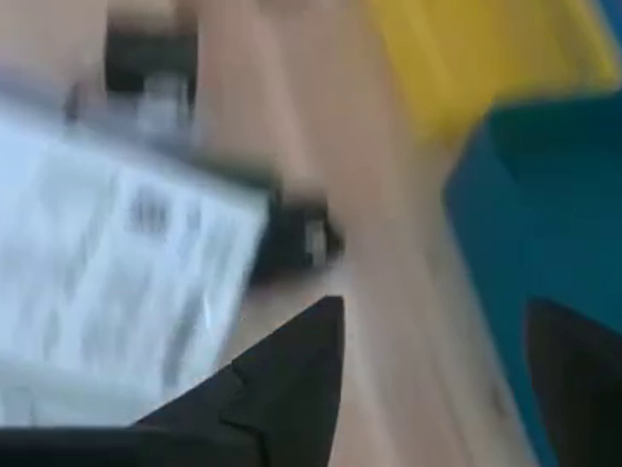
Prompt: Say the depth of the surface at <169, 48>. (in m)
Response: ~0.256 meters

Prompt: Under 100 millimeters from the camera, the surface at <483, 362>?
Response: no

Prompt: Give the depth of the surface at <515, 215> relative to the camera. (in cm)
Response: ~21.9 centimeters

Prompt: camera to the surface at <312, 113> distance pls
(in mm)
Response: ~297 millimeters

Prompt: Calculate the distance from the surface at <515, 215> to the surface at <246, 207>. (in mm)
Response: ~109 millimeters

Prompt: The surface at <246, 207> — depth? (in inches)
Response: ~8.9 inches

